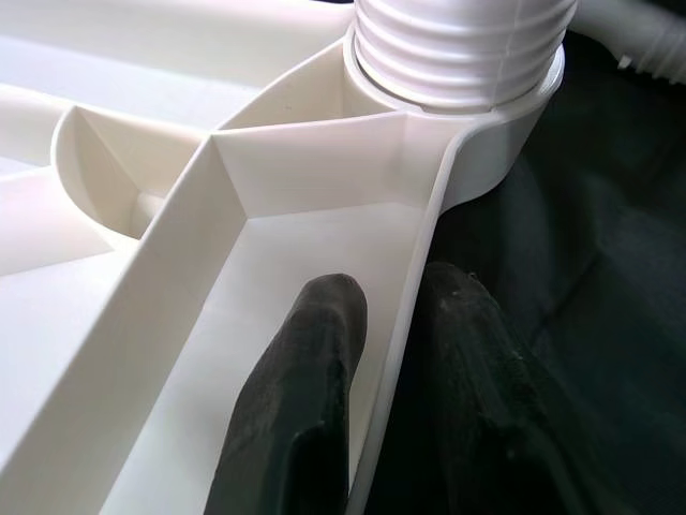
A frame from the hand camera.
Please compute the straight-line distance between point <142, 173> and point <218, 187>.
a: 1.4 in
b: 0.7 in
a
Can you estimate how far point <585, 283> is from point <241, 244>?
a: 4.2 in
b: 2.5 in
a
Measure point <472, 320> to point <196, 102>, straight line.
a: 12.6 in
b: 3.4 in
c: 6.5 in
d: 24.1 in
c
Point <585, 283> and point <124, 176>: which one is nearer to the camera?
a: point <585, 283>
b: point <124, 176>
a
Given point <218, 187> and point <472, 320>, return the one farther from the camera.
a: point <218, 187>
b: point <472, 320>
a
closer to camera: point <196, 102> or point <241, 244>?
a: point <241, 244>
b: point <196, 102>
a
